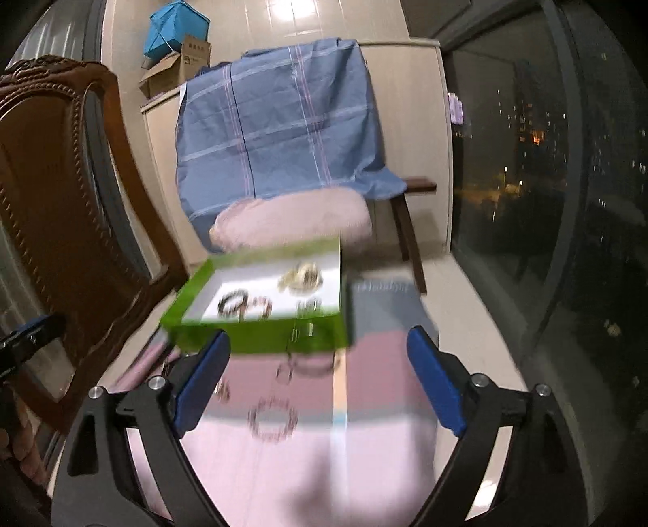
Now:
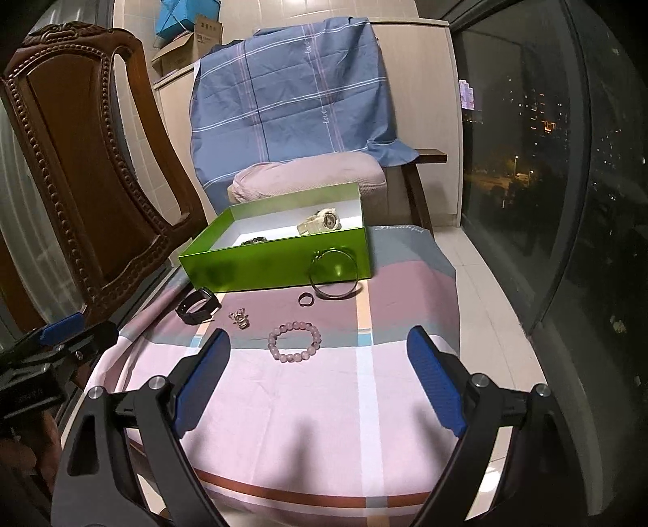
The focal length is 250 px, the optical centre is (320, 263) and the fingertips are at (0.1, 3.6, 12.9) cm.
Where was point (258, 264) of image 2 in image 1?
[238, 335]
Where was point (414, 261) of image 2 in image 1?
[395, 331]
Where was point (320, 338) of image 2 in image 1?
[297, 417]
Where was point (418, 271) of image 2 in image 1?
[398, 343]
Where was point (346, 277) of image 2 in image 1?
[325, 347]
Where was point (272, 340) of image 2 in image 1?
[252, 418]
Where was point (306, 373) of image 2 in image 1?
[284, 454]
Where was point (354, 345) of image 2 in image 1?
[329, 426]
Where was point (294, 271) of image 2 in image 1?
[273, 341]
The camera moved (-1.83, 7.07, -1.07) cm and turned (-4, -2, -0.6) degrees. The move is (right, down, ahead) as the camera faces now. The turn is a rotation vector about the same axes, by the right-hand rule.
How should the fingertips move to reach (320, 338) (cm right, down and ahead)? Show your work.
In image 1: (297, 417)
Lens distortion: too large to triangulate
Depth by eye ≈ 25.2 cm
Right of the camera ≈ 0.0 cm
Down from the camera ≈ 7.8 cm
From the fingertips = (right, down, depth) - fingertips = (0.0, 7.8, 25.2) - (0.1, 3.6, 12.9) = (-0.1, 4.2, 12.3) cm
Would closing now pinch that exact spot? no
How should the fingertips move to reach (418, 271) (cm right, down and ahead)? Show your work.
In image 1: (398, 343)
Lens distortion: too large to triangulate
Depth by eye ≈ 30.0 cm
Right of the camera ≈ 12.4 cm
Down from the camera ≈ 1.0 cm
From the fingertips = (right, down, depth) - fingertips = (12.4, 1.0, 30.0) - (0.1, 3.6, 12.9) = (12.3, -2.6, 17.1) cm
Would closing now pinch that exact spot? no
